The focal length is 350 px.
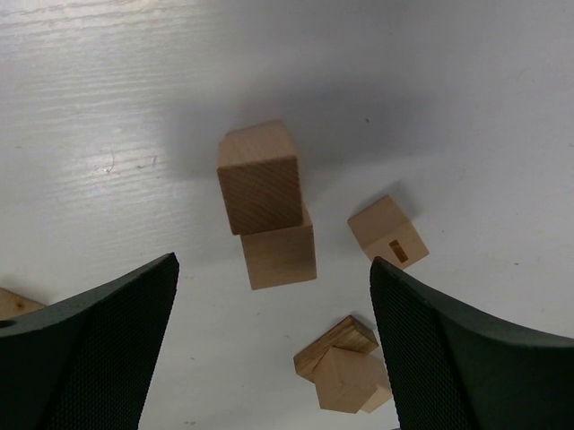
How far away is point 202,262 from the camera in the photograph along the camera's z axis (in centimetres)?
21.5

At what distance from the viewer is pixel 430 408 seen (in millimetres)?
84

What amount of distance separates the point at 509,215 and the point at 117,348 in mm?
236

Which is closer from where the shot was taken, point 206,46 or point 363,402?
point 206,46

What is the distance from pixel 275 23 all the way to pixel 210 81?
0.039 metres

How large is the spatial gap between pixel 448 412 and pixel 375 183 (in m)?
0.142

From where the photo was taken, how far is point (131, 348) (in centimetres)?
10.6

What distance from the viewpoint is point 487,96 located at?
0.184m

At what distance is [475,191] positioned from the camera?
21.4 cm

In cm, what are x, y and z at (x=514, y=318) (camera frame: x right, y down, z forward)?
(18.6, 8.3, 28.3)

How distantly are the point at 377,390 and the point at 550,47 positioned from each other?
224mm

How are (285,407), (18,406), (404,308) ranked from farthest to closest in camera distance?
(285,407), (404,308), (18,406)

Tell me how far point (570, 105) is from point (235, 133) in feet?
0.609

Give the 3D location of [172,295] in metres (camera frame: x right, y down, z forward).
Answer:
(-0.047, 0.032, 0.145)

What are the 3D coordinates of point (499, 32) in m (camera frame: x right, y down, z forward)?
(0.104, -0.090, 0.169)

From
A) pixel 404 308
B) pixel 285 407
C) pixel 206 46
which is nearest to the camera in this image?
pixel 404 308

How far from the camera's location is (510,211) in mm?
226

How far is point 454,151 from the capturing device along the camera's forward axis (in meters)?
0.198

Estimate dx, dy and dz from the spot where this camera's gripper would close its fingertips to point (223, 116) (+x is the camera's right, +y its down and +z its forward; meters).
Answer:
(-0.025, -0.068, 0.023)

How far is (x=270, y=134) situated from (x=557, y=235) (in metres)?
0.220

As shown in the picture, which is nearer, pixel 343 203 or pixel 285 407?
pixel 343 203

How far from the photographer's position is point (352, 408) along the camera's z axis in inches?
9.49

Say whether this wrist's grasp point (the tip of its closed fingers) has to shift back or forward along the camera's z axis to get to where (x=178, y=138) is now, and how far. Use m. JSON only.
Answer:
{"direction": "forward", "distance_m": 0.026}

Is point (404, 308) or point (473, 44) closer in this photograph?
point (404, 308)

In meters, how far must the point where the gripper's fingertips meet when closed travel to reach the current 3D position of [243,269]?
0.077

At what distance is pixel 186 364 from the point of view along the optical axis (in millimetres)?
261

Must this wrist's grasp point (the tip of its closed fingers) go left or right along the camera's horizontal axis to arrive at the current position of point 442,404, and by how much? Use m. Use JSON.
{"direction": "right", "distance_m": 0.041}
